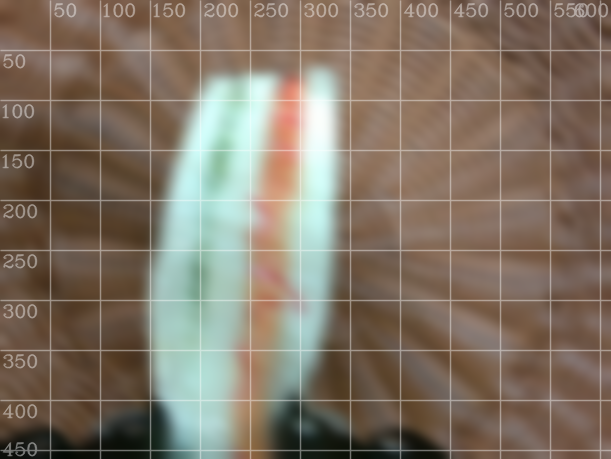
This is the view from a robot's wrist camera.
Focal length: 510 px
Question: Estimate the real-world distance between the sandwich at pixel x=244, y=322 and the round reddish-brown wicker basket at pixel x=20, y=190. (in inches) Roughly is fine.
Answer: 5 in

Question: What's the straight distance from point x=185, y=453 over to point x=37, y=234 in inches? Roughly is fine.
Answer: 5 in

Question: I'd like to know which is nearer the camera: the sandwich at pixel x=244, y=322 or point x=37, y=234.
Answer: the sandwich at pixel x=244, y=322

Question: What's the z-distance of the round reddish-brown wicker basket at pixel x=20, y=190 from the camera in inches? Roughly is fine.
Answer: 8 in

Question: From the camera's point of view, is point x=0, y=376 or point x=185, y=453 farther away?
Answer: point x=0, y=376

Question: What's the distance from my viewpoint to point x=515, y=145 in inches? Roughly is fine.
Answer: 8 in

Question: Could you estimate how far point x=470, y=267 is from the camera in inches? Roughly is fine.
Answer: 9 in

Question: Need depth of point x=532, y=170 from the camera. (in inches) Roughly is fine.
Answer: 8 in

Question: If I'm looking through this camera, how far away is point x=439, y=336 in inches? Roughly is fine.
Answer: 9 in

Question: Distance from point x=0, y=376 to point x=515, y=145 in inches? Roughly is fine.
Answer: 9 in

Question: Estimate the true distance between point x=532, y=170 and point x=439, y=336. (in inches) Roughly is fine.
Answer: 3 in

